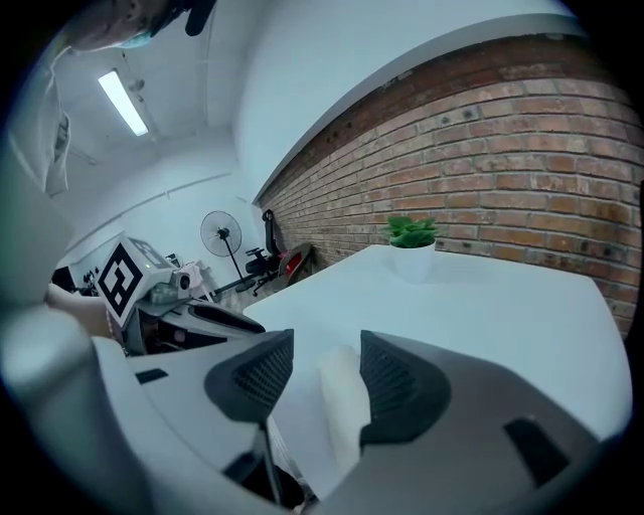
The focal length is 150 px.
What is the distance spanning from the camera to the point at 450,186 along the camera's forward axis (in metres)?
0.439

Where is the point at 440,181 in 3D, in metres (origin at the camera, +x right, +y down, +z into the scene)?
(0.442, -0.290, 0.462)

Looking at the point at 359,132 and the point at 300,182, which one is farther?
the point at 300,182

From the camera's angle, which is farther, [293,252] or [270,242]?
[270,242]

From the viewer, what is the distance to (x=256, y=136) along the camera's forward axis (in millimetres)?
1383

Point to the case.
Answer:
(342, 401)

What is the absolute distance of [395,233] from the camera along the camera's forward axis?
0.342m

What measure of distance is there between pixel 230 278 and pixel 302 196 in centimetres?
238.8

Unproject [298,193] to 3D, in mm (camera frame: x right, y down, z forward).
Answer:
(-251, -618, 1398)

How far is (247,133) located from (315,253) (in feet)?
6.286

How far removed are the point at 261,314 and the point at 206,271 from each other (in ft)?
9.749

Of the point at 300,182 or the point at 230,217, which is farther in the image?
the point at 230,217

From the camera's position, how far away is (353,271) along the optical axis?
498 millimetres

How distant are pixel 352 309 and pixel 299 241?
154.5cm

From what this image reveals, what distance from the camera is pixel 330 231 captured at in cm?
119.8

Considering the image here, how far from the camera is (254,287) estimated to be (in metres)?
2.557

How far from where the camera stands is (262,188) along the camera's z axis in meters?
1.872

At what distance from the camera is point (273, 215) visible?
2.308 metres
